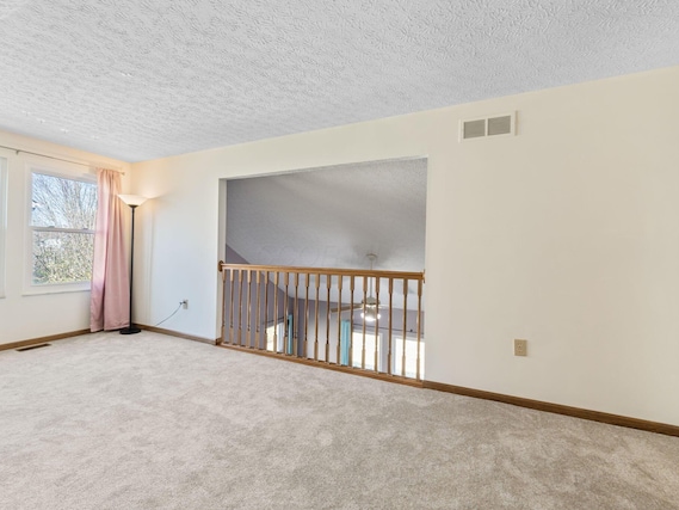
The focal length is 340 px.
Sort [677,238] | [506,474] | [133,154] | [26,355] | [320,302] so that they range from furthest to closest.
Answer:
[320,302], [133,154], [26,355], [677,238], [506,474]

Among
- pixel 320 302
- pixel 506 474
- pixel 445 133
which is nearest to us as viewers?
pixel 506 474

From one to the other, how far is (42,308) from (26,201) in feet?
3.73

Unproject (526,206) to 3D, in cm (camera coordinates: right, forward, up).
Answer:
(128, 236, 34)

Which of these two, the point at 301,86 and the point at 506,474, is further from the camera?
the point at 301,86

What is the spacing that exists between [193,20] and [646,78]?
256cm

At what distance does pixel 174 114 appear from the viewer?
273cm

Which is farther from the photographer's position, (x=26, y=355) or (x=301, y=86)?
(x=26, y=355)

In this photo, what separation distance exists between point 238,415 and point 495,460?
4.82ft

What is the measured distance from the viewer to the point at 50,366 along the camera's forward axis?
9.44 feet

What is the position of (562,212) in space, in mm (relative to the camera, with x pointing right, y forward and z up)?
(1458, 2266, 283)

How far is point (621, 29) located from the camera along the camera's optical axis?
1.67m

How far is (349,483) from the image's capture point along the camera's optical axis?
1.52 meters

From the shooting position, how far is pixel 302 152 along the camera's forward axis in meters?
3.19

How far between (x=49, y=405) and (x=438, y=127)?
3.31m

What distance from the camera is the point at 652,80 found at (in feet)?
6.75

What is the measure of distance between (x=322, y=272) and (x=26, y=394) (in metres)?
2.34

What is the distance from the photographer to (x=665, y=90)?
203 cm

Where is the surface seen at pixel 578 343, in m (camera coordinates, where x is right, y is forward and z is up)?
(1.53, 2.23, -0.57)

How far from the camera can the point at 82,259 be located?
3.95 m

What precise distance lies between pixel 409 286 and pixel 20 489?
4606 millimetres

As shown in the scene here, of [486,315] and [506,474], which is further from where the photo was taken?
[486,315]

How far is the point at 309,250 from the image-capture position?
5556 mm
